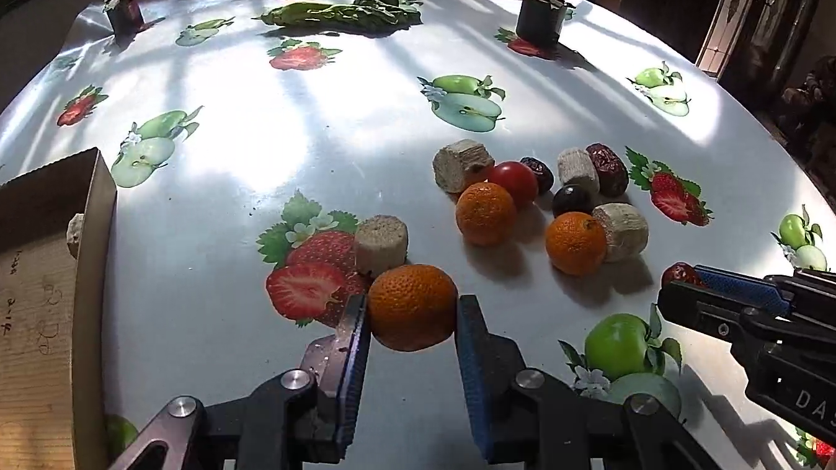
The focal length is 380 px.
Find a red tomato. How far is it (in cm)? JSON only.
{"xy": [515, 181], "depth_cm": 21.5}
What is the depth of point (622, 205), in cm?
20.2
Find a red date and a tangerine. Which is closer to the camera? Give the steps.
Red date: at (606, 168), depth ≈ 23.5 cm
Tangerine: at (412, 307), depth ≈ 11.3 cm
Comparison: 11.3 < 23.5
Closer to the camera: tangerine
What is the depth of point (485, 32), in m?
0.43
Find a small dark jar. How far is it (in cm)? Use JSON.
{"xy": [126, 13], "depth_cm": 41.6}
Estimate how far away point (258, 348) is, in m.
0.16
